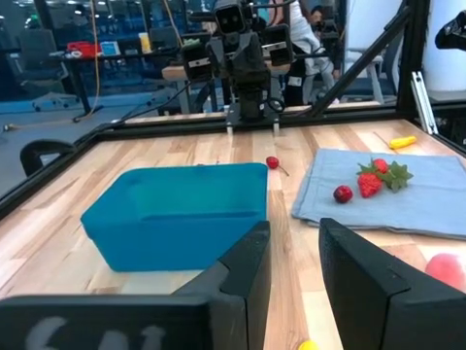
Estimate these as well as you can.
<question>If both were identical tools, which would look smaller to this wrist camera, the pink ball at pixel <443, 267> or the small red plastic strawberry at pixel <370, 184>?</question>
<answer>The small red plastic strawberry.</answer>
<question>If the pink ball were moved to the opposite side of the gripper, would it then be to the right of the gripper from the camera's view?</question>
<answer>No.</answer>
<question>Hauling the small red plastic strawberry at pixel <370, 184> over to the pink ball, which side of the small red plastic strawberry at pixel <370, 184> is the trailing side, right or left?</question>
<answer>Left.</answer>
<question>When the small red plastic strawberry at pixel <370, 184> is dragged toward the photo's centre, which side of it trails, left or right?</question>
<answer>Right.</answer>
<question>To make the pink ball as far from the camera as the small red plastic strawberry at pixel <370, 184>, which way would the pink ball need to move, toward the camera or away from the camera?</question>
<answer>Away from the camera.</answer>
